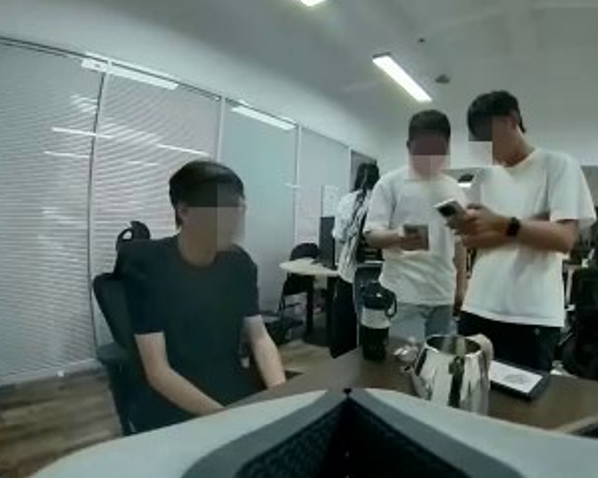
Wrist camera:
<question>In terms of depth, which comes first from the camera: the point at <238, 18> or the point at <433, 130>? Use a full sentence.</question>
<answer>Depth-wise, of the point at <238, 18> and the point at <433, 130>, the nearer is the point at <433, 130>.</answer>
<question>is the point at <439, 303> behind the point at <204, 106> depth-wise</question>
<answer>nope</answer>
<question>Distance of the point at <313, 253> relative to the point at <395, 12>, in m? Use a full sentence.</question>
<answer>From the point at <395, 12> to the point at <313, 253> it is 3.1 m.</answer>
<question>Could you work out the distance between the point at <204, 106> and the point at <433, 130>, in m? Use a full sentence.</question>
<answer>Taking depth into account, the point at <204, 106> and the point at <433, 130> are 2.4 m apart.</answer>
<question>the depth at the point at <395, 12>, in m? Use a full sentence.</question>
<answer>The estimated depth of the point at <395, 12> from the camera is 3.1 m.</answer>
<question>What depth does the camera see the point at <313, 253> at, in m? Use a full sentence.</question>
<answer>The distance between the lens and the point at <313, 253> is 3.5 m.</answer>
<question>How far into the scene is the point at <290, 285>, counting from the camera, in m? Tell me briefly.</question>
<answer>The point at <290, 285> sits 3.5 m from the camera.</answer>
